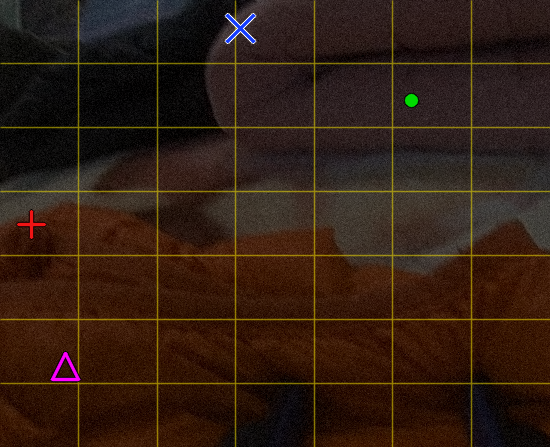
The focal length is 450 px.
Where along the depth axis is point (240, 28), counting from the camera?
The distance from the camera to point (240, 28) is 8.2 in.
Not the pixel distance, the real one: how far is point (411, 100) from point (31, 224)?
The vector from point (411, 100) to point (31, 224) has a length of 6.8 in.
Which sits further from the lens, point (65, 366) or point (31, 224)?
When point (31, 224) and point (65, 366) are compared by camera distance, the farther is point (31, 224).
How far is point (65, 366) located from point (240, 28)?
Measured point to point, point (65, 366) and point (240, 28) are 6.6 in apart.
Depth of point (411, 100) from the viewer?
Seen from the camera, point (411, 100) lies at a depth of 7.6 in.
